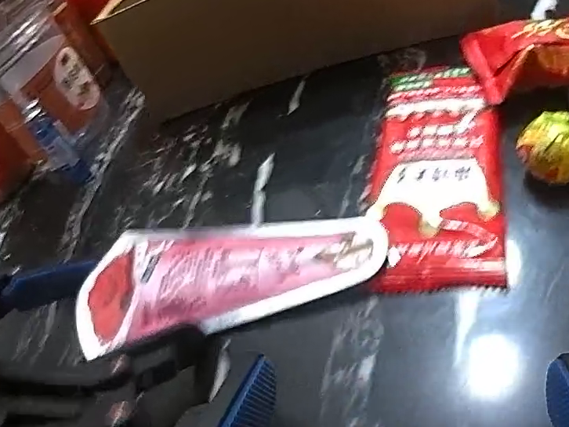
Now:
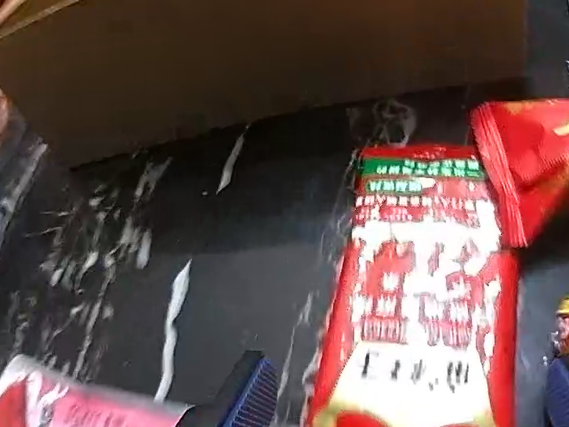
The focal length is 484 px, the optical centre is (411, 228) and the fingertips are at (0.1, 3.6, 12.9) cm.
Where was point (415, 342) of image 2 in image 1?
[434, 159]
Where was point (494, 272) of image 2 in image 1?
[482, 119]
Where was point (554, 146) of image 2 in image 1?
[512, 44]
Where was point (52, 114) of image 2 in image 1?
[153, 76]
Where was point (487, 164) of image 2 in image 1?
[473, 65]
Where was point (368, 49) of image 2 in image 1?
[389, 11]
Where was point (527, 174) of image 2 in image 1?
[497, 64]
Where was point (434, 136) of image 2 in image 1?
[440, 62]
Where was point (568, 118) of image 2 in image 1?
[520, 28]
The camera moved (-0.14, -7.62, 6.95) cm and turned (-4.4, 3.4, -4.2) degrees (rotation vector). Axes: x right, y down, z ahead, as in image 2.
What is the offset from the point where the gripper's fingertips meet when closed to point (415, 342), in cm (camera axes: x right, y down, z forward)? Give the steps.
Match in image 1: (434, 159)
Lens distortion: small
Corrected for the turn = (434, 159) rotated by (4.4, -3.4, 4.2) degrees = (412, 122)
Disparity in y = 122 - 342 = -220 px
Pixels from centre = 122 - 228 = -106 px
Depth = (focal length * move down - pixels from centre * move ahead) / disparity = (484 * (-7.62) - (-106) * 6.95) / (-220) = (-3688.08 - (-736.7)) / (-220) = -2951.38 / (-220) = 13.4 cm
Right of the camera = (x - centre x) * depth / focal length = (415 - 411) * 13.4 / 484 = 0.1 cm
Down from the camera = (y - centre y) * depth / focal length = (342 - 228) * 13.4 / 484 = 3.2 cm
Offset = (right, down, depth) - fingertips = (0.1, 3.2, 13.4) - (0.1, 3.6, 12.9) = (0.0, -0.4, 0.5) cm
Would the fingertips close on that exact spot? maybe
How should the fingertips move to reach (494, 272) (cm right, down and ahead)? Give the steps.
Match in image 1: (482, 119)
Lens distortion: small
Corrected for the turn = (482, 119) rotated by (4.4, -3.4, 4.2) degrees = (463, 85)
Disparity in y = 85 - 272 = -187 px
Pixels from centre = 85 - 228 = -143 px
Depth = (focal length * move down - pixels from centre * move ahead) / disparity = (484 * (-7.62) - (-143) * 6.95) / (-187) = (-3688.08 - (-993.85)) / (-187) = -2694.23 / (-187) = 14.4 cm
Right of the camera = (x - centre x) * depth / focal length = (494 - 411) * 14.4 / 484 = 2.5 cm
Down from the camera = (y - centre y) * depth / focal length = (272 - 228) * 14.4 / 484 = 1.3 cm
Offset = (right, down, depth) - fingertips = (2.5, 1.3, 14.4) - (0.1, 3.6, 12.9) = (2.4, -2.3, 1.5) cm
Would the fingertips close on that exact spot? no
